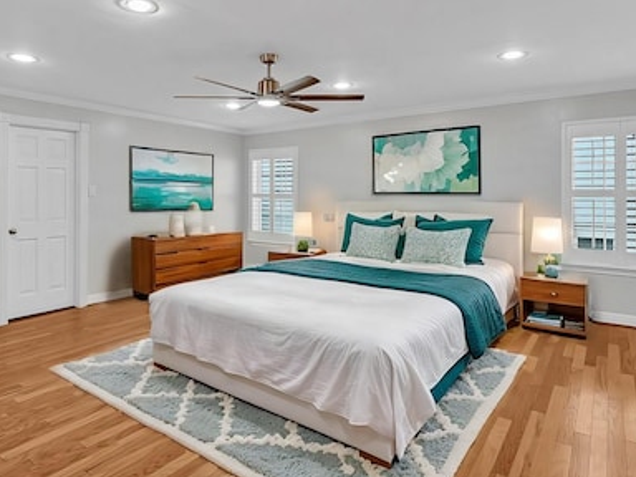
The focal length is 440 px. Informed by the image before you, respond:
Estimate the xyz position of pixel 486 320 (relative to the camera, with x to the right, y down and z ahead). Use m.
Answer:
(1.26, 0.60, 3.38)

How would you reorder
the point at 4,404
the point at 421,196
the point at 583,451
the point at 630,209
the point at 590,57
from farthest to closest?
the point at 421,196 > the point at 630,209 > the point at 590,57 > the point at 4,404 > the point at 583,451

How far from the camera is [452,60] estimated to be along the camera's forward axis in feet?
11.2

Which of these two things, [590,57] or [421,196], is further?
[421,196]

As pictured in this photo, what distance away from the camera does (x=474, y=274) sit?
152 inches

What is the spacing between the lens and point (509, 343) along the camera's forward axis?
397cm

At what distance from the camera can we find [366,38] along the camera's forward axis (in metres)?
2.93

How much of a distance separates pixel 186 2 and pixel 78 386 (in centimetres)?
258

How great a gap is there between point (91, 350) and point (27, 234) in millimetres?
1780

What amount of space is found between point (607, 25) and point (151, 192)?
5.11 metres

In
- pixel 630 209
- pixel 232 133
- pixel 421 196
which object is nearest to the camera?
pixel 630 209

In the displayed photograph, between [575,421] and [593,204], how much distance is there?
253cm

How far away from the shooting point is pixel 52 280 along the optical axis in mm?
4894

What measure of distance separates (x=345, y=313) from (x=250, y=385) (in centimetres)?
74

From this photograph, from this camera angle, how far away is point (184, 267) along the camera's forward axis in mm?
5709

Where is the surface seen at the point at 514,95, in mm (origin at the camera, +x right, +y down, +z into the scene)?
(2059, -1518, 4542)

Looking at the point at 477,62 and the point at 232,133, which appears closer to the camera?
the point at 477,62

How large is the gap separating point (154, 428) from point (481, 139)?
419 cm

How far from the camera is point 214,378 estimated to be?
2.96m

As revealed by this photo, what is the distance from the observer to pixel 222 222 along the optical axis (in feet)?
22.3

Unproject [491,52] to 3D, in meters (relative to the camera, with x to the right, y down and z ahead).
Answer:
(1.30, -1.41, 3.23)

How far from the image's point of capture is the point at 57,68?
11.8 ft
